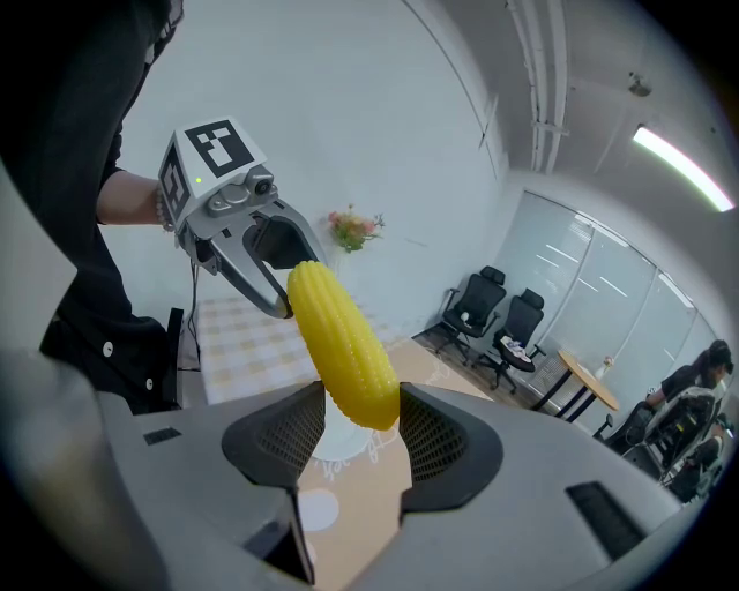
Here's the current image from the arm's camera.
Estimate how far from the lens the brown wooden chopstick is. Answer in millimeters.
not visible
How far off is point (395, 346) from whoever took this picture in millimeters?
551
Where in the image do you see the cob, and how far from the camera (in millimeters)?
(342, 342), 102mm
